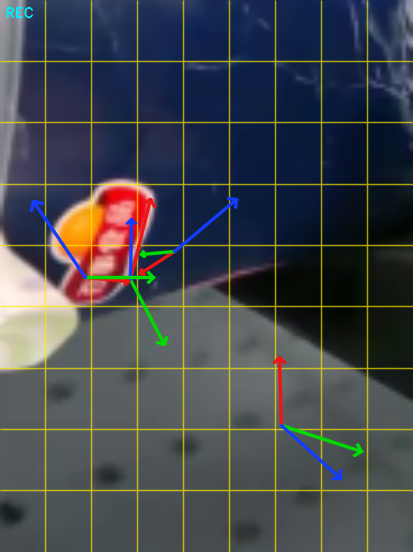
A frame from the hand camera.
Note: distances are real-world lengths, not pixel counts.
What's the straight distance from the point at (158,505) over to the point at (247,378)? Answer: Around 6.0cm
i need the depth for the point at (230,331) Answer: Around 21.6cm
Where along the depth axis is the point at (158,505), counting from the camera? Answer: Around 14.7cm
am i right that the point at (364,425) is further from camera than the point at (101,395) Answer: Yes
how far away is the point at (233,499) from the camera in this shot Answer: Around 15.9cm
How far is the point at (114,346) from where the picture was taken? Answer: Around 18.3cm
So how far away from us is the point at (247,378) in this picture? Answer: Around 20.0cm
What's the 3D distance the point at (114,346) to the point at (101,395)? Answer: Around 2.0cm
